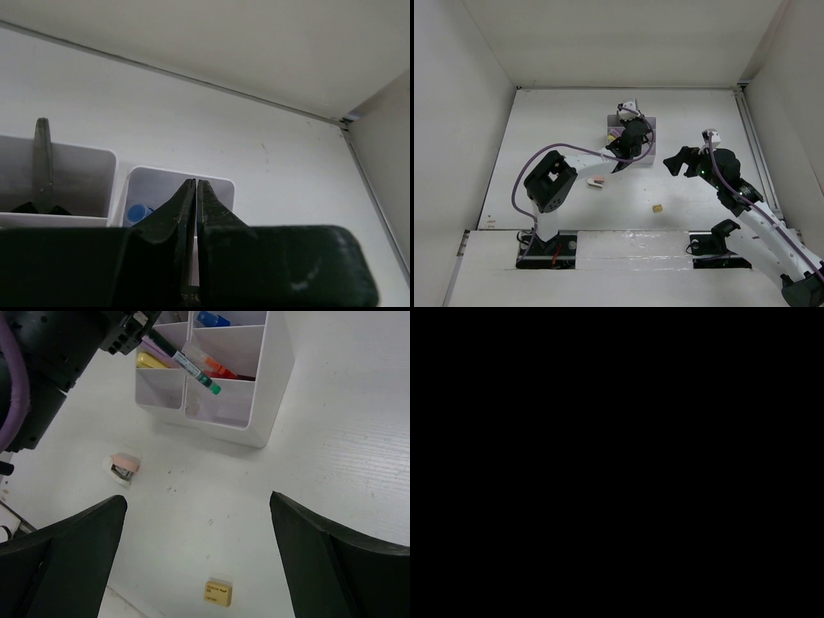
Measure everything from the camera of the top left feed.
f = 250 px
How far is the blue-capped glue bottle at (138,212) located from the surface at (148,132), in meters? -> Just about 0.208 meters.
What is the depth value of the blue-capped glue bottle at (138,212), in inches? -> About 7.5 inches from the camera.
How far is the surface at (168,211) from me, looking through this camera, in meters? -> Looks like 0.094 meters.
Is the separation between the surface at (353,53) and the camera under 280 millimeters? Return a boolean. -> false
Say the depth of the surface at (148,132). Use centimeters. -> 37.9 centimeters, roughly.
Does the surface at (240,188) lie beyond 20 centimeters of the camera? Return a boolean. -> true
